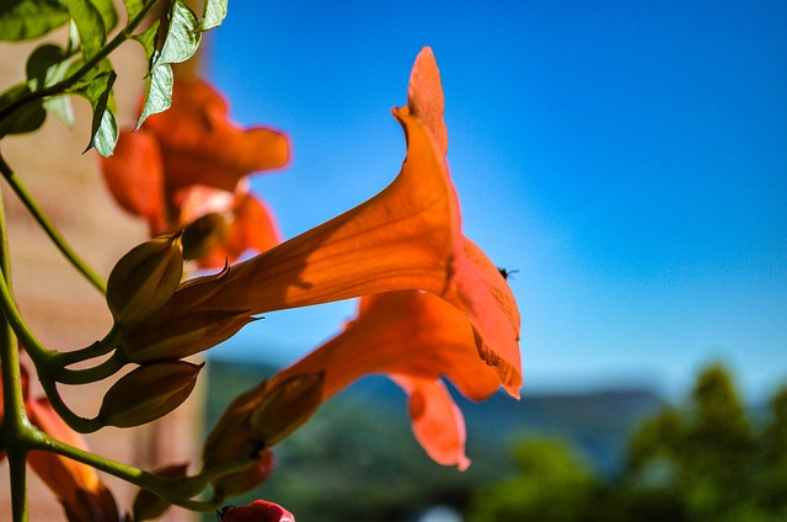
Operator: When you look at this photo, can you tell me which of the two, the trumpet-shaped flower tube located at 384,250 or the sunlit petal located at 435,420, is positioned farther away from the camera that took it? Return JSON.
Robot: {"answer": "sunlit petal"}
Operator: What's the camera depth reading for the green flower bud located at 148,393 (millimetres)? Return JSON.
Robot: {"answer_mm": 240}
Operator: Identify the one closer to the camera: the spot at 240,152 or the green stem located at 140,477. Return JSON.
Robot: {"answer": "green stem located at 140,477"}
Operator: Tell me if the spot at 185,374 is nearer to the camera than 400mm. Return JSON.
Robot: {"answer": true}
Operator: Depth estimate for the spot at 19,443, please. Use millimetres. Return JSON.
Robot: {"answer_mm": 229}
